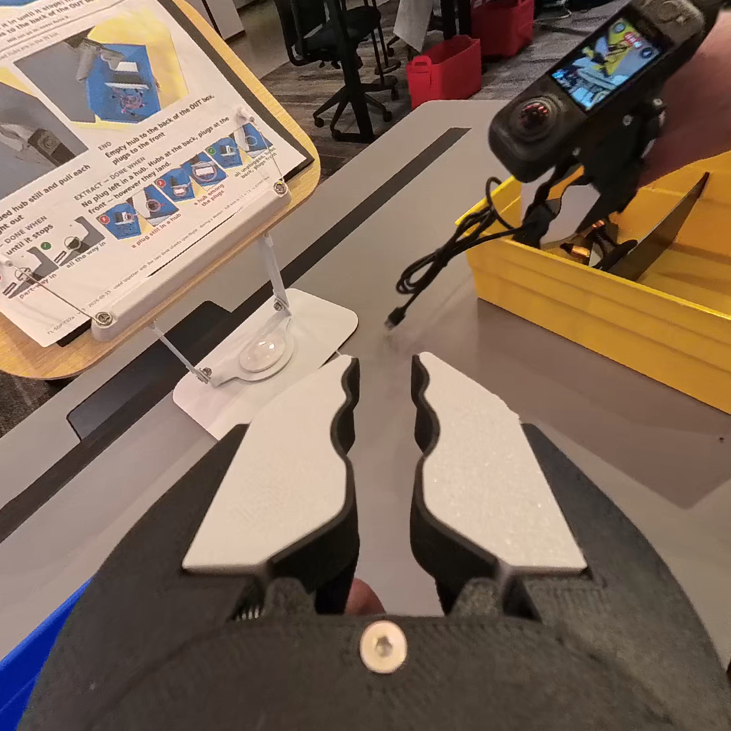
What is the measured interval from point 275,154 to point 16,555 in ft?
1.649

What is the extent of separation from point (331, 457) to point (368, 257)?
520 millimetres

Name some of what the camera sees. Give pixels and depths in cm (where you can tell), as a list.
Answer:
- small end plug (394, 316): 45.6 cm
- stand (215, 212): 35.6 cm
- grey table (627, 439): 29.6 cm
- cable (442, 251)
- yellow bin (639, 328): 29.0 cm
- black divider (663, 227): 35.6 cm

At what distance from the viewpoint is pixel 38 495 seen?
461 millimetres

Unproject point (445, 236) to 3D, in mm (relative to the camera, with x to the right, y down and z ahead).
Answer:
(120, -186, 546)

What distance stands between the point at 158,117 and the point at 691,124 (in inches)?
16.56

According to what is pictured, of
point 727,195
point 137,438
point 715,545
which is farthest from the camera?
point 137,438

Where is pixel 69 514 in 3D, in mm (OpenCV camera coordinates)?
(-327, 168, 429)

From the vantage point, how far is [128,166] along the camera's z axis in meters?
0.346

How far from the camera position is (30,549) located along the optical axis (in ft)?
1.359

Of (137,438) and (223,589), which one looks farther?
(137,438)

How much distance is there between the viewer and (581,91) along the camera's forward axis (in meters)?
0.209

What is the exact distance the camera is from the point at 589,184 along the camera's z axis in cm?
28.3

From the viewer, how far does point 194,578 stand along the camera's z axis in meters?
0.061

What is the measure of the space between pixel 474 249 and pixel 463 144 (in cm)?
43.7

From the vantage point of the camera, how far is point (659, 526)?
9.91 inches

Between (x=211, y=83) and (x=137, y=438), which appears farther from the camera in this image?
(x=137, y=438)

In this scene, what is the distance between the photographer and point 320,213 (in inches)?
27.55
